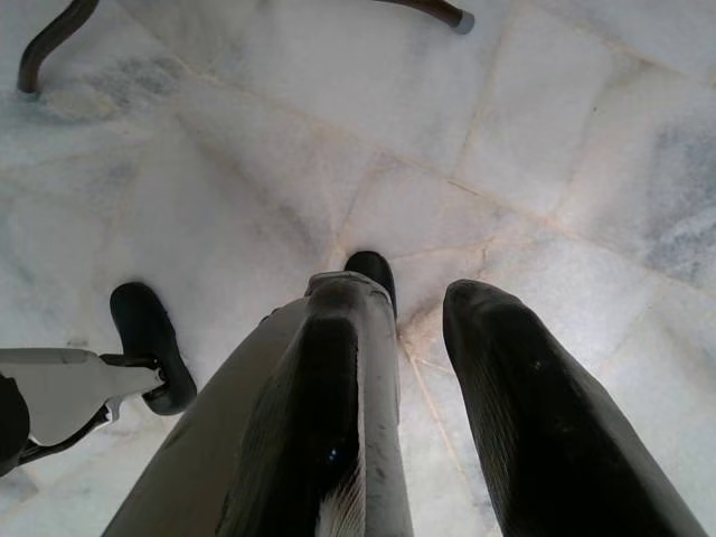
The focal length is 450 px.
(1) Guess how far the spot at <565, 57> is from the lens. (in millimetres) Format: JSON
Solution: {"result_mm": 611}
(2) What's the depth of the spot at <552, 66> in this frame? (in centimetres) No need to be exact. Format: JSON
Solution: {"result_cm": 61}
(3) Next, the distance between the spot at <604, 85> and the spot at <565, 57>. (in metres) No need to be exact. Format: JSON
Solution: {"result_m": 0.07}
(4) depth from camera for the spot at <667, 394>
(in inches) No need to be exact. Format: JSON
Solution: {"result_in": 24}
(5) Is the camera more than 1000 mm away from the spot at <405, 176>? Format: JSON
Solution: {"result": false}
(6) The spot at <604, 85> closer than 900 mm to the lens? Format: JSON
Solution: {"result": true}
